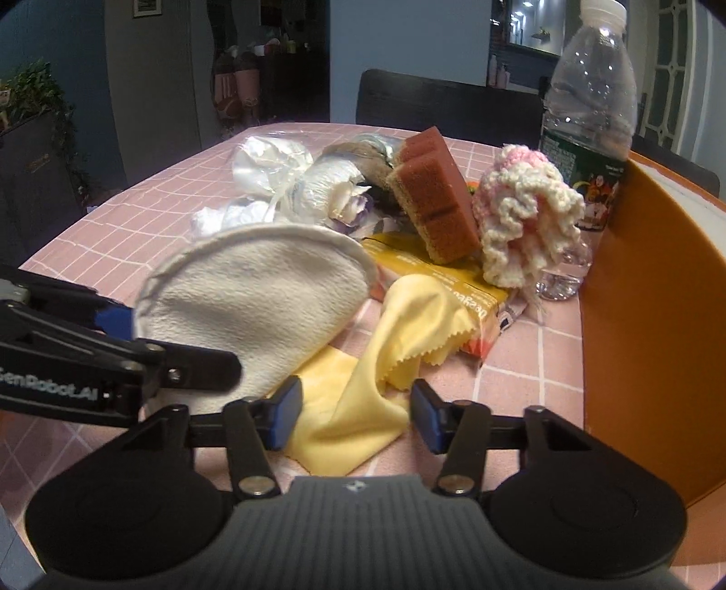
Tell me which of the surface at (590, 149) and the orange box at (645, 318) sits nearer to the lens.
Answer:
Looks like the orange box at (645, 318).
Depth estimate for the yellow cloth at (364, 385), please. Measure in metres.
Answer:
Roughly 0.119 metres.
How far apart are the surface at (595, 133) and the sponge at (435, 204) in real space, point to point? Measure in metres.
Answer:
Roughly 0.112 metres.
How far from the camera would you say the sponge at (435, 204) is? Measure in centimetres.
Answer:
The depth is 18.7 centimetres.
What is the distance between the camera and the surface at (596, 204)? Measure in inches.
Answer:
Looks like 6.7 inches.
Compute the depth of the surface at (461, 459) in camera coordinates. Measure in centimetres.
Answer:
It's about 6.7 centimetres away.
